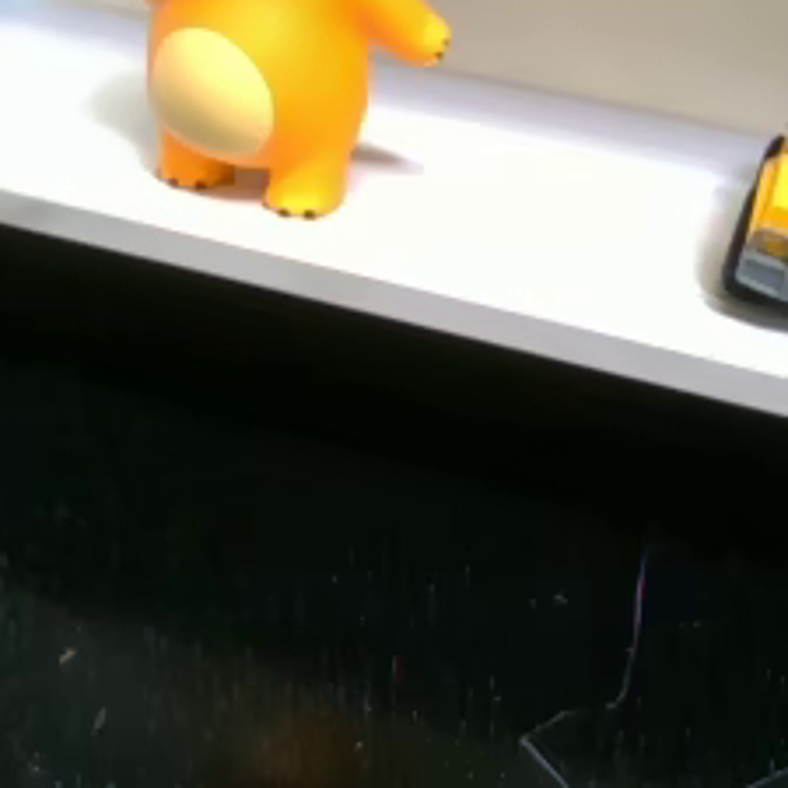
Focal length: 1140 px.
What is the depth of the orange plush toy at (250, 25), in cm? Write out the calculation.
True size ≈ 7.8 cm
Endpoints: (152, 38), (426, 2)
Apparent size = √((426 − 152)² + (38 − 2)²) = 276 px
Depth = focal length × true size / apparent size = 1140 × 7.8 / 276 = 32.2 cm
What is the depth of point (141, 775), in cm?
28.0
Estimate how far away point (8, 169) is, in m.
0.354
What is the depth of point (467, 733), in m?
0.302
